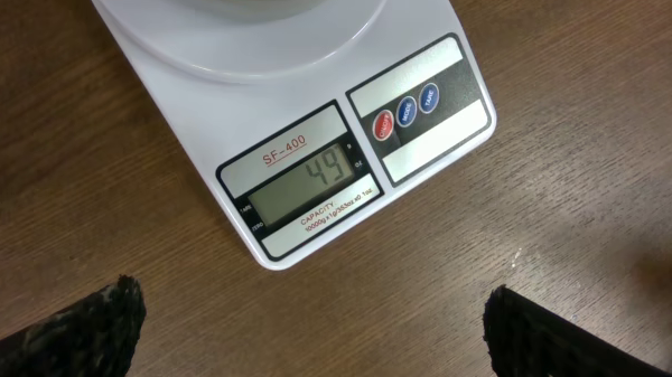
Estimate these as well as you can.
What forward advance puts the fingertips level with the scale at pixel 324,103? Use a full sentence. The approach-axis offset between the TCP and the scale at pixel 324,103 is 0.103 meters.
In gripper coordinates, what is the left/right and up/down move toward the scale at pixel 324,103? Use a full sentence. In the tool frame, pointing the fingers straight at the scale at pixel 324,103 calls for a shift of 0.002 meters right and 0.026 meters up.
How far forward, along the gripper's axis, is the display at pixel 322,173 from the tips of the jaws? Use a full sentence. The approach-axis offset between the TCP and the display at pixel 322,173 is 0.093 meters.
